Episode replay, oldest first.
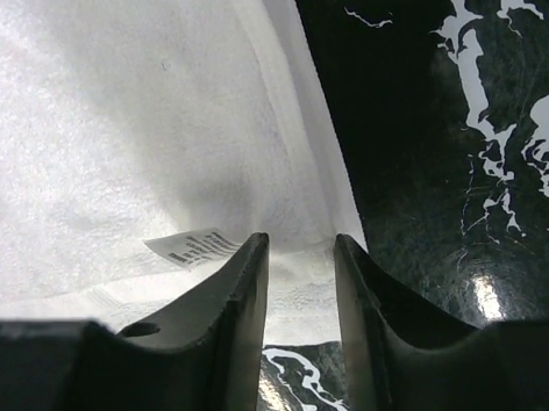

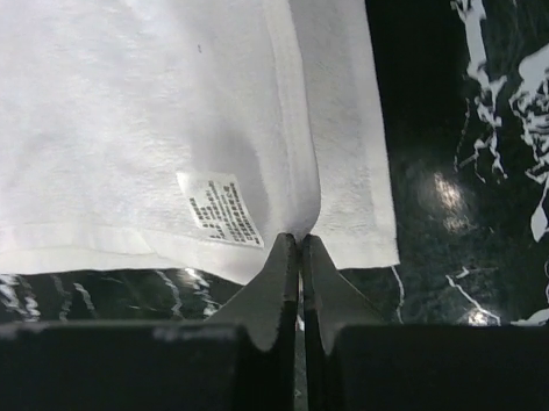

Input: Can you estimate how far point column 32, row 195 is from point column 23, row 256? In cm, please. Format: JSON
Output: {"estimate_cm": 4.5}
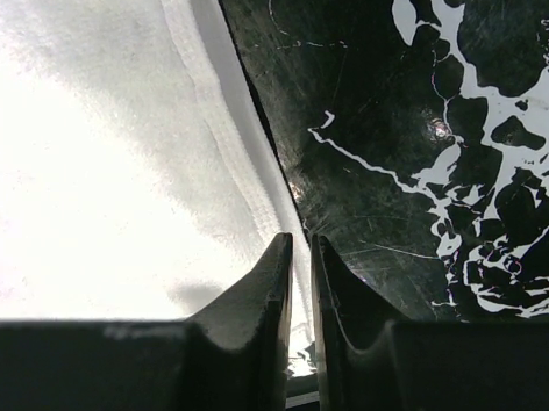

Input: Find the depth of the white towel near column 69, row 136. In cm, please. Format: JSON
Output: {"estimate_cm": 17.0}
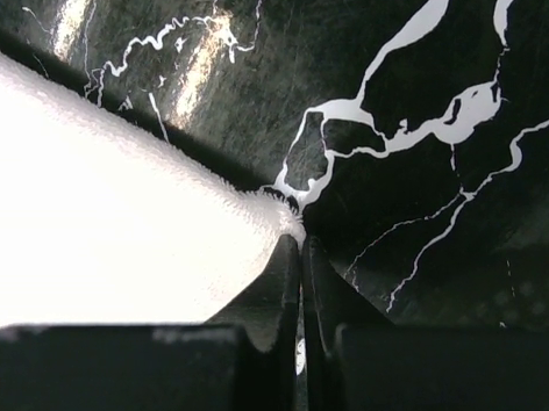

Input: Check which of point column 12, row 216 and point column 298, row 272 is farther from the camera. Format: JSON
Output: {"estimate": "point column 12, row 216"}
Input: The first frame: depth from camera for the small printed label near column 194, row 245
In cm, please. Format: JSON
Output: {"estimate_cm": 16.8}
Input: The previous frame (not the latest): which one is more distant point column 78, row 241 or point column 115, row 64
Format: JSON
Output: {"estimate": "point column 78, row 241"}
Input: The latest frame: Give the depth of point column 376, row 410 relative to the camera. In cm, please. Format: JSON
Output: {"estimate_cm": 3.1}
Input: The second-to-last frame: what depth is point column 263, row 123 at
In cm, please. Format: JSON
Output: {"estimate_cm": 15.5}
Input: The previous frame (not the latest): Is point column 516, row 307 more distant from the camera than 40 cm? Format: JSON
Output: {"estimate": false}
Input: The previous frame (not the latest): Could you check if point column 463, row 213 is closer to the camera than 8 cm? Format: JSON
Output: {"estimate": false}
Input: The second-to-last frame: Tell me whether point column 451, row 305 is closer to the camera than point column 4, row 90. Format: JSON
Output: {"estimate": false}
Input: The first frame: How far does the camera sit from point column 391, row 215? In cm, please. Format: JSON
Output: {"estimate_cm": 15.5}
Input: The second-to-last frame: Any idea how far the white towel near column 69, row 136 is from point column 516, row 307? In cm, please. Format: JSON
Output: {"estimate_cm": 19.0}
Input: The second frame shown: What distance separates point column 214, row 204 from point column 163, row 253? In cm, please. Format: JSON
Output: {"estimate_cm": 4.6}
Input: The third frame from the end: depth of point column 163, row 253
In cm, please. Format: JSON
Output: {"estimate_cm": 23.7}
